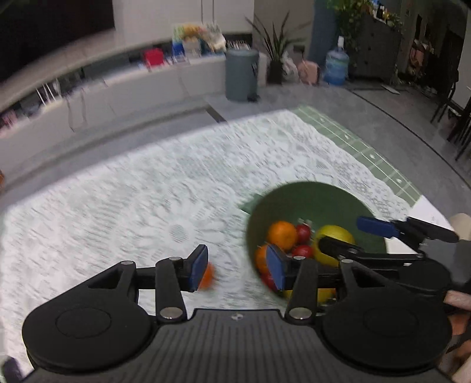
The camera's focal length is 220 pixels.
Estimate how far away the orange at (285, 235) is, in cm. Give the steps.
Actual size ≈ 4.5 cm
Endpoints: (269, 227), (296, 241)
Size in the image = √((296 - 269)² + (241 - 227)²) = 30 px
Distance from the camera = focal length × actual size / size in the image = 220 × 4.5 / 30 = 33.0 cm
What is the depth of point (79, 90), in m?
1.184
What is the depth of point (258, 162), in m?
0.465
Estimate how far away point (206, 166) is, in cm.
45.4
